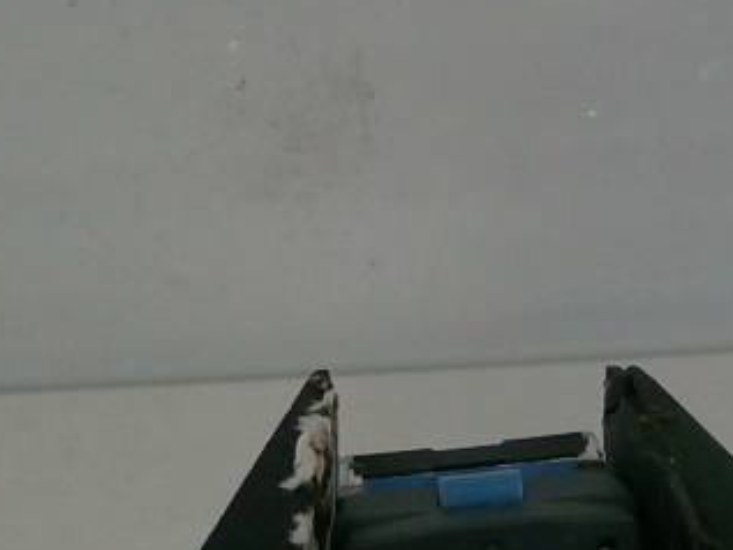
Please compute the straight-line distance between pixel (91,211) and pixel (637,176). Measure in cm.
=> 34.2
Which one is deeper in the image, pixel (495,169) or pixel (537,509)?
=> pixel (495,169)
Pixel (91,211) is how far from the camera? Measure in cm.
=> 58.9
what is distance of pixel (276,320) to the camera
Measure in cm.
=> 61.5
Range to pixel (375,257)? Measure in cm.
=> 59.8
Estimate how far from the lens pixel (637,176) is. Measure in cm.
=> 57.5
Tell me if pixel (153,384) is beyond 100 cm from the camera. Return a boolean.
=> False
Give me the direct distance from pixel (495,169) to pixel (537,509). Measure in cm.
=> 49.9
